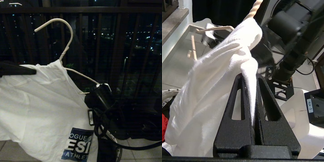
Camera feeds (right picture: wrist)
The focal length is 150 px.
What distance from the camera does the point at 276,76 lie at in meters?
0.741

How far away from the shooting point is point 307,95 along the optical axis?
15.88 inches

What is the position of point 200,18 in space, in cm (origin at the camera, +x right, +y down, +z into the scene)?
(-23.7, -35.4, 81.5)

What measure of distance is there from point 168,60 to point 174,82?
238mm

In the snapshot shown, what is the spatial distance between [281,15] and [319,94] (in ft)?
0.743

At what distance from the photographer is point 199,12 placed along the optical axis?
0.772 meters

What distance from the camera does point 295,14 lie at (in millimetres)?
317

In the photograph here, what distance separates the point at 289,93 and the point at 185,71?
2.922ft

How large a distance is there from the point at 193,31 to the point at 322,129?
1.562 m

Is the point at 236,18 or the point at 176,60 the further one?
the point at 176,60

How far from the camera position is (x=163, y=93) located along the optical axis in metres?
0.695

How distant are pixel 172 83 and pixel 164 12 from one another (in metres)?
0.550

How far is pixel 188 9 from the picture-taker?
4.411 feet

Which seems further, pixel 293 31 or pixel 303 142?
pixel 303 142

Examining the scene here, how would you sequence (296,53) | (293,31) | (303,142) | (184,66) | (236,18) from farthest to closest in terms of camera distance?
(184,66)
(236,18)
(296,53)
(303,142)
(293,31)

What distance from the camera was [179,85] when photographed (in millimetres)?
1131

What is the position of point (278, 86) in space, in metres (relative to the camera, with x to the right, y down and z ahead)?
(0.175, 0.029, 0.737)

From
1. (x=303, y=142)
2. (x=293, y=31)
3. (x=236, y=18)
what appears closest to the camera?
(x=293, y=31)

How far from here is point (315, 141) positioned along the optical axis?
359 mm

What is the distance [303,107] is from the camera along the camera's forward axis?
39.2 cm

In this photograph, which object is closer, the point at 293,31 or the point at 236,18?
the point at 293,31

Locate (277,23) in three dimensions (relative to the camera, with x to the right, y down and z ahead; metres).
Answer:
(0.074, -0.124, 0.321)

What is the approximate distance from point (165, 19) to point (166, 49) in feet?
0.783
